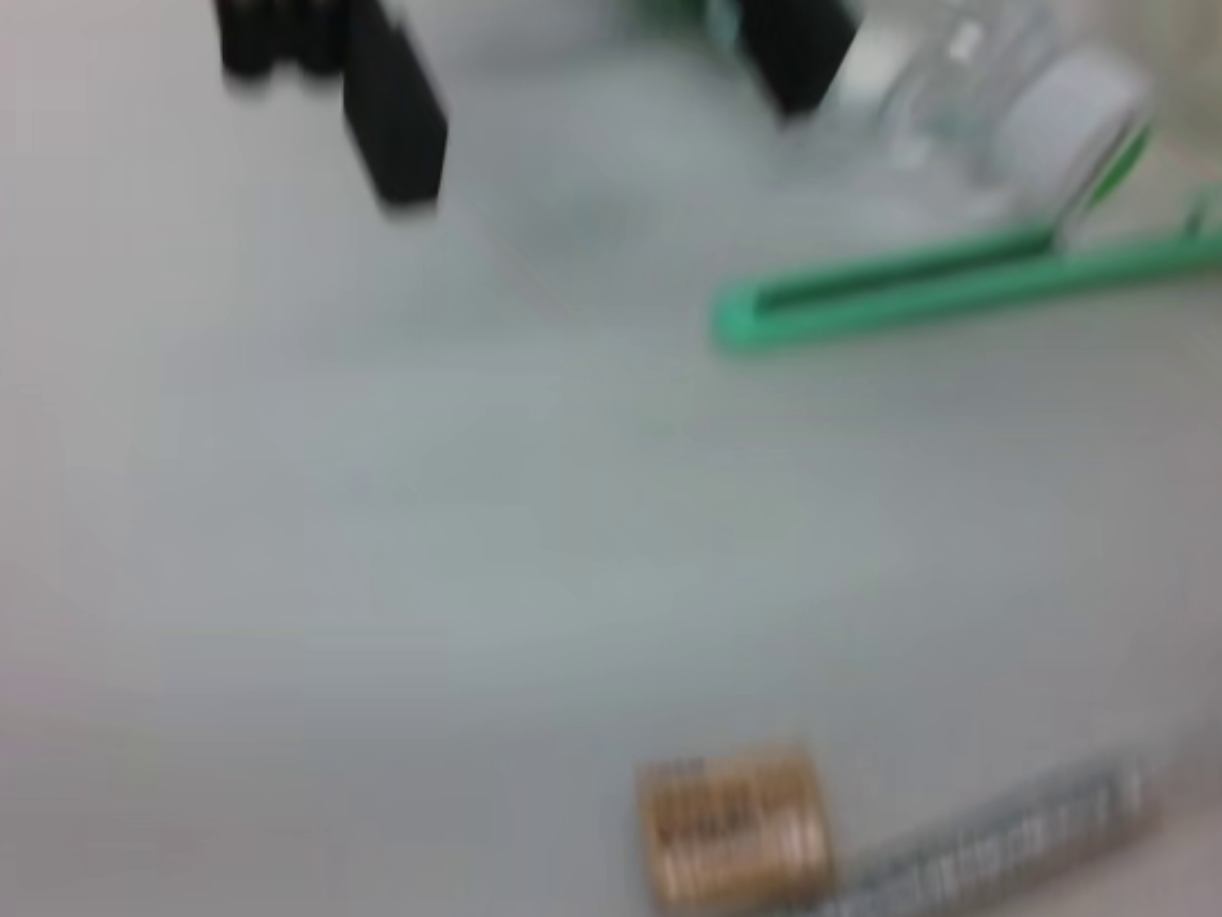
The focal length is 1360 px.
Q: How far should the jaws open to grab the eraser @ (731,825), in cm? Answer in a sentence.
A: Measured across, the eraser @ (731,825) comes to 3.2 cm.
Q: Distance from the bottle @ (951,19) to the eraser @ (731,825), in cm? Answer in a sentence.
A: The segment joining the eraser @ (731,825) and the bottle @ (951,19) has a length of 17.8 cm.
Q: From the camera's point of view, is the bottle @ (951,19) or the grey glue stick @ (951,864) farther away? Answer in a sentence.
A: As for the grey glue stick @ (951,864) and the bottle @ (951,19), the farther away is the bottle.
